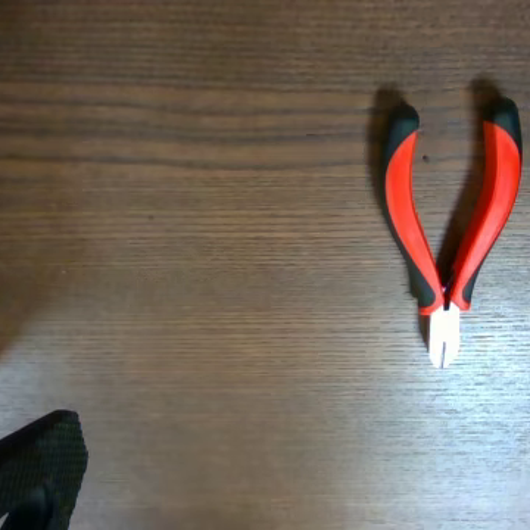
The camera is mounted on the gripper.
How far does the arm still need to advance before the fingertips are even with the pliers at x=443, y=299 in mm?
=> 100
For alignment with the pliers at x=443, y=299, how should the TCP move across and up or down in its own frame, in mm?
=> right: 53, down: 24
